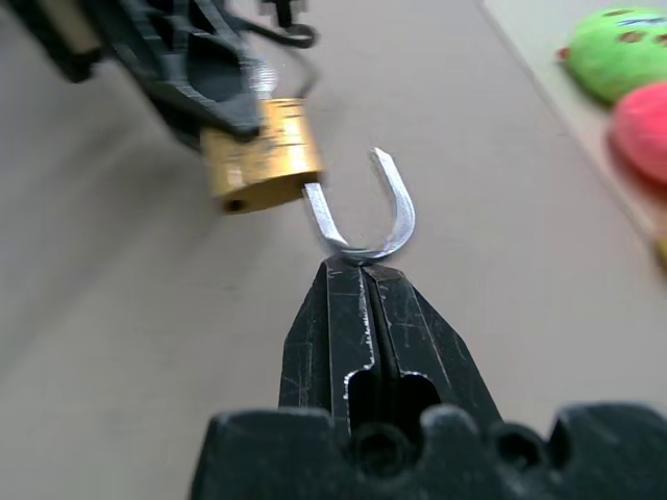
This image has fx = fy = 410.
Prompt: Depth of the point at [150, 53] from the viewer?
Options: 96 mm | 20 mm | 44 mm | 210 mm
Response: 96 mm

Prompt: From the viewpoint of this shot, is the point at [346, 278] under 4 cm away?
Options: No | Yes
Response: No

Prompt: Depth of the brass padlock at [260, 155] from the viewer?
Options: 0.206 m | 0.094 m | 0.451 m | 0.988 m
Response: 0.094 m

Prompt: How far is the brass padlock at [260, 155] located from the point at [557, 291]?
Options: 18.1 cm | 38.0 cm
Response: 18.1 cm

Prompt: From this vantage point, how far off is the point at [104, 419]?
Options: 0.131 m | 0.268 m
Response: 0.131 m

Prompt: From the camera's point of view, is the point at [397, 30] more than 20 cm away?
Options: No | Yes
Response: Yes

